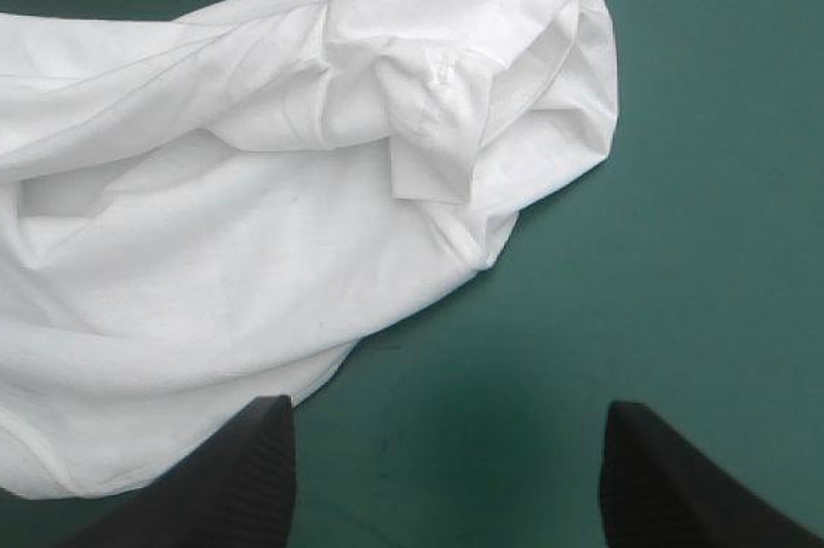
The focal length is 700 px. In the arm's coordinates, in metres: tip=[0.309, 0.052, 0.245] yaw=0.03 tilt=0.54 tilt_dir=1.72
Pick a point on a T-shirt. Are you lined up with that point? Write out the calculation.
T-shirt: at (229, 240)
Spot straight below the gripper: (470, 414)
Gap right in the image ≈ -0.101 m
Gap up in the image ≈ 0.070 m
Image right, in the arm's axes = (cos(yaw), sin(yaw)) = (cos(0.03), sin(0.03)) = (1.000, 0.030)
Image up, in the arm's axes = (-sin(yaw), cos(yaw)) = (-0.030, 1.000)
Move = gap right × image right + gap up × image up = -0.101 × (1.000, 0.030) + 0.070 × (-0.030, 1.000) = (-0.103, 0.067) m
Target = tip + move = (0.309, 0.052) + (-0.103, 0.067) = (0.206, 0.119) m
Distance to move = √((-0.103)² + 0.067²) = 0.123 m
Lined up (within 0.02 m)? 0.123 ≥ 0.02, so no
